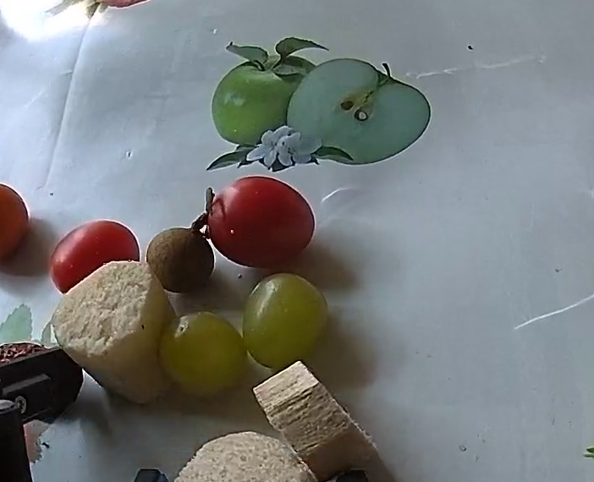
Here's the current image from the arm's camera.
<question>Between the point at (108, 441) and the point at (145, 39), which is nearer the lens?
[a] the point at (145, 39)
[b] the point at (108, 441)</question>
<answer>[b] the point at (108, 441)</answer>
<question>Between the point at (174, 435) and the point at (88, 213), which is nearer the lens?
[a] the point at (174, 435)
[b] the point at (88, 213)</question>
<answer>[a] the point at (174, 435)</answer>
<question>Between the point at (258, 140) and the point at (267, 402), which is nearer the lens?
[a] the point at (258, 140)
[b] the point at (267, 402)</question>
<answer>[b] the point at (267, 402)</answer>
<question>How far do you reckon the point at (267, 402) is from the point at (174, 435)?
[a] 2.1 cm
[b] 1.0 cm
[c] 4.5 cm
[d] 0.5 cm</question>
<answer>[c] 4.5 cm</answer>
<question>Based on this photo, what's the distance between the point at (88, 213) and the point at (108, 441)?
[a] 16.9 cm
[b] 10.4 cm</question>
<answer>[b] 10.4 cm</answer>
